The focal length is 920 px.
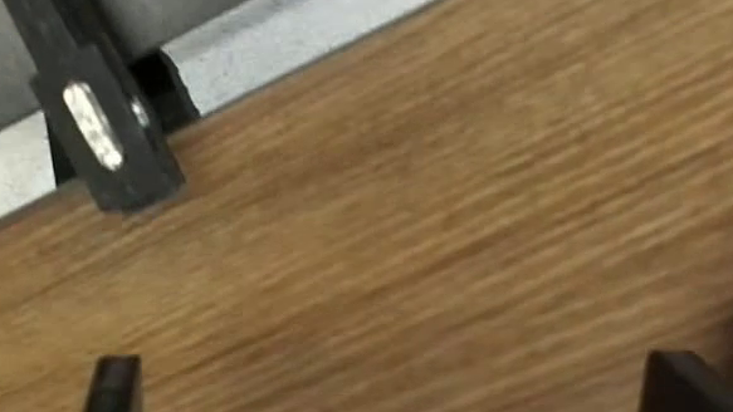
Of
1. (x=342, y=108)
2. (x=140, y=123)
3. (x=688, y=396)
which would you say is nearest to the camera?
(x=688, y=396)

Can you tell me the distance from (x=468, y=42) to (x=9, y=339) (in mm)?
143

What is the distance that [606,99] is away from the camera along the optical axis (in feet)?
0.80

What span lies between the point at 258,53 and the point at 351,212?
4.8 centimetres

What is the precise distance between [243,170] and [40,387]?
3.25 inches

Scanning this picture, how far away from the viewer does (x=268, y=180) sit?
0.784 ft

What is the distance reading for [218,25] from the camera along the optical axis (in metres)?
0.24

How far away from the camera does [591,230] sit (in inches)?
9.83

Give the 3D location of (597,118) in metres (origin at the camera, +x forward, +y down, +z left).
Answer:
(0.244, -0.021, -0.057)

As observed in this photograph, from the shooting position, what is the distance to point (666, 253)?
0.25 meters

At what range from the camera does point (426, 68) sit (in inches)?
9.36

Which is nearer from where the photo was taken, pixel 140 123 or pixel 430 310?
pixel 140 123

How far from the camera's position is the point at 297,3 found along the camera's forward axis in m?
0.24

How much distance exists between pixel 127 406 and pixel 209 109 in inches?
4.95

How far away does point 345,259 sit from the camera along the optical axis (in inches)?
9.63

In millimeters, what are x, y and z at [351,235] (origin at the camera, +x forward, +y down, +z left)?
(244, 8, 4)

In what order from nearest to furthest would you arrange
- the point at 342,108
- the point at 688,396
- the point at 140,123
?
the point at 688,396 → the point at 140,123 → the point at 342,108

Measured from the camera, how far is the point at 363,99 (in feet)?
0.78

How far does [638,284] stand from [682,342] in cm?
2.1

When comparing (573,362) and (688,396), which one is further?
(573,362)

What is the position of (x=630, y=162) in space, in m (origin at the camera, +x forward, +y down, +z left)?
(0.247, -0.010, -0.066)

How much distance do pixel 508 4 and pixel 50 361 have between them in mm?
150

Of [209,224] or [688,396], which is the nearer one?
[688,396]
